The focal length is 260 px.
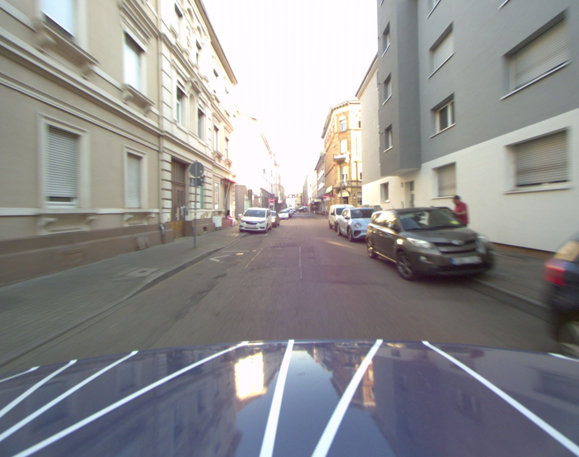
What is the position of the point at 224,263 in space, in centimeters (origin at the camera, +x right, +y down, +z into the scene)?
(-208, 109, 851)

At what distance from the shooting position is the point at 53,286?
562 centimetres

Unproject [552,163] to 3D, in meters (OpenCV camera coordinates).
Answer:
(6.48, -1.60, 6.22)

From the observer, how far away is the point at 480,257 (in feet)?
15.5

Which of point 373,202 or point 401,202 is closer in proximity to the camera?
point 401,202

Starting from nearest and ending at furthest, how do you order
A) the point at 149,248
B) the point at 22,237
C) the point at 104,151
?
1. the point at 22,237
2. the point at 104,151
3. the point at 149,248

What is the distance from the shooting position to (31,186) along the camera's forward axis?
5.69 m

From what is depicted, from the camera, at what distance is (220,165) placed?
19344 mm

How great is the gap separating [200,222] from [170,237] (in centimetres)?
374

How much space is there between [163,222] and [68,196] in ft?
14.3

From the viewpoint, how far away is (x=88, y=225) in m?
7.19

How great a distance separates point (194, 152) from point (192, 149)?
29cm

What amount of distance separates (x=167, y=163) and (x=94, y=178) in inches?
155

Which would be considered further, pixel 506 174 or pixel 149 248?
pixel 149 248

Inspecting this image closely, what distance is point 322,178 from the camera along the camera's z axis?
204 feet

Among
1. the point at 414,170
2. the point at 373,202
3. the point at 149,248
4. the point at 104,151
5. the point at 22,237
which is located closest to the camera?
the point at 22,237

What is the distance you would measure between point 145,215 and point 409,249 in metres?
8.89

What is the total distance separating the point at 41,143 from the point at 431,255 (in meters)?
8.75

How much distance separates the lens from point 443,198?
36.3 ft

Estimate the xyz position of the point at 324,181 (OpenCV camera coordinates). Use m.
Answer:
(7.81, -10.42, 56.66)

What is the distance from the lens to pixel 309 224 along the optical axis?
25019 mm

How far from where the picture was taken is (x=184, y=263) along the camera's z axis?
317 inches
